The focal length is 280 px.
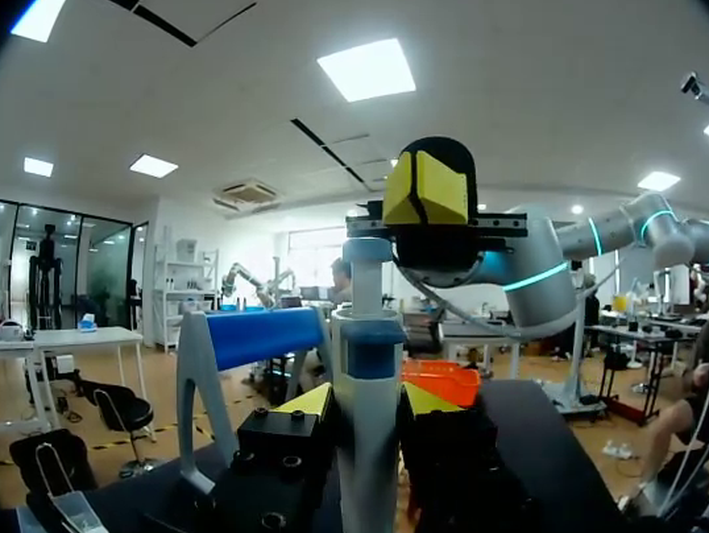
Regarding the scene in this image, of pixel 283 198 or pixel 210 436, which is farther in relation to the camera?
pixel 283 198

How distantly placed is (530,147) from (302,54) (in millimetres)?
2490

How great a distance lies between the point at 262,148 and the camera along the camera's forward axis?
286.5 centimetres

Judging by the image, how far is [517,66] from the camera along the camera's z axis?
4.566 ft

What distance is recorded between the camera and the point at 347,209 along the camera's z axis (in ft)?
16.043

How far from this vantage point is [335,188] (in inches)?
165.04

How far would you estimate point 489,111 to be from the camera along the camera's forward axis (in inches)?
80.32

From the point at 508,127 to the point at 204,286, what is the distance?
517.0cm

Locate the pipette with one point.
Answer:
(368, 346)

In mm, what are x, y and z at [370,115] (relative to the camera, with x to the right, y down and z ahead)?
(140, -1401, 2323)

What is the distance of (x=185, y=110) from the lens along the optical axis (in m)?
1.936

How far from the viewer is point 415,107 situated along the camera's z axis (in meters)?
2.161

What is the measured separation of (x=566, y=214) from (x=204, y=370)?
224.68 inches

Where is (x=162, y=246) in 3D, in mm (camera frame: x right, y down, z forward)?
(-3268, -392, 3955)

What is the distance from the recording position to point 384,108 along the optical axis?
7.240ft

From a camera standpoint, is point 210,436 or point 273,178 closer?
point 210,436

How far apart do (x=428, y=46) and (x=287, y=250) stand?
554.6cm

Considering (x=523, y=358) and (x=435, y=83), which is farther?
(x=523, y=358)
